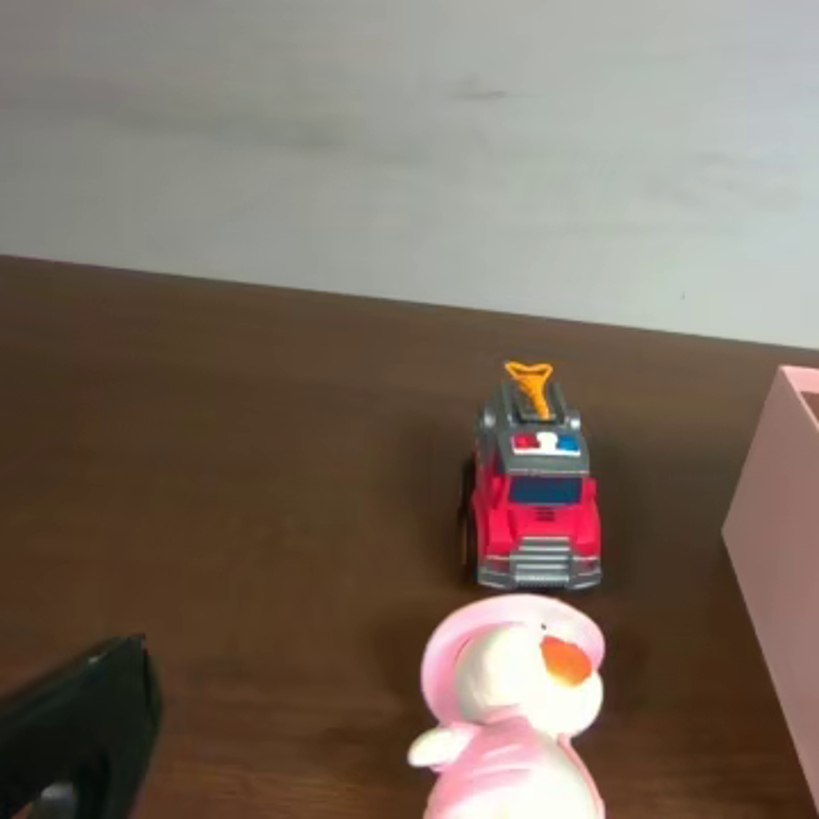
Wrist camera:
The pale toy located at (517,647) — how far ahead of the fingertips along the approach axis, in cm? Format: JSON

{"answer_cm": 12.0}

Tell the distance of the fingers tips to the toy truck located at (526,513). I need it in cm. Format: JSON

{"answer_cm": 22.3}

